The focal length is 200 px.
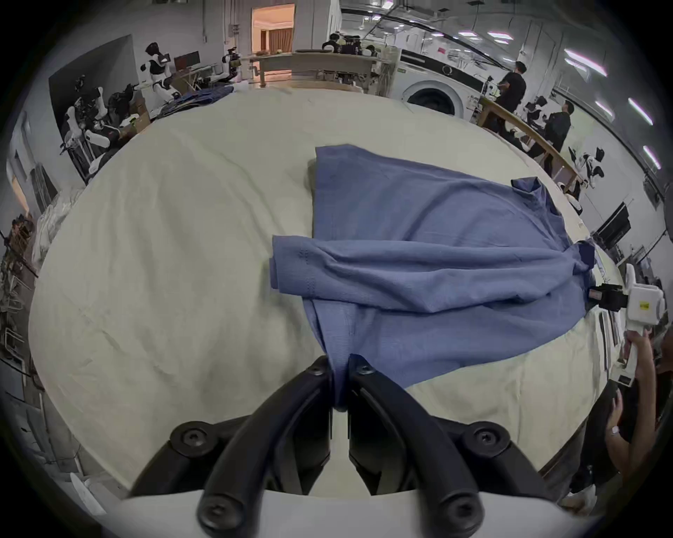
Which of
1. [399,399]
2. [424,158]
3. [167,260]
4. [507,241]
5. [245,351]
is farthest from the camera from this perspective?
[424,158]

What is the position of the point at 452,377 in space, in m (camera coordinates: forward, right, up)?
(0.143, 0.104, -0.097)

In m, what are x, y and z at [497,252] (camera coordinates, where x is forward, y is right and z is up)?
(0.187, 0.192, 0.020)

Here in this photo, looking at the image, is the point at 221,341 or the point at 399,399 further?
the point at 221,341

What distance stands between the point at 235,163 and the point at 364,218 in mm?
204

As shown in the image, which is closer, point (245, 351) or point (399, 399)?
point (399, 399)

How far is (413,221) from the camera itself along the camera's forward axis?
207 mm

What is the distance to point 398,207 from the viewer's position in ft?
0.71

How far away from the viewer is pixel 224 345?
0.13 metres

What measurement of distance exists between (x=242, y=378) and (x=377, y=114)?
60.7 centimetres

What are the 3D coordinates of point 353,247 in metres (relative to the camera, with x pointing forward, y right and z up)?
(0.164, 0.014, 0.018)

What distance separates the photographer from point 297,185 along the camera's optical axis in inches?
8.70

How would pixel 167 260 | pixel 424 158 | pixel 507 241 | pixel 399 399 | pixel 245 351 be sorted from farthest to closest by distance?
pixel 424 158 > pixel 507 241 > pixel 167 260 > pixel 245 351 > pixel 399 399

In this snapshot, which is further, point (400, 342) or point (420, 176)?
point (420, 176)

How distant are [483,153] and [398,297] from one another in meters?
0.58

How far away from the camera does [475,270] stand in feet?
0.58

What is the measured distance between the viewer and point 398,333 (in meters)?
0.15

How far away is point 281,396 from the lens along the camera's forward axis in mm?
83

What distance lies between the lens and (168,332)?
126 mm

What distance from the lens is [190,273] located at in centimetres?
15.4

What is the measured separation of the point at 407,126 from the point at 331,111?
191 millimetres

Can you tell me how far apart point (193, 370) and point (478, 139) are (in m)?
0.90

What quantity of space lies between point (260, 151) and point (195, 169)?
4.23 inches
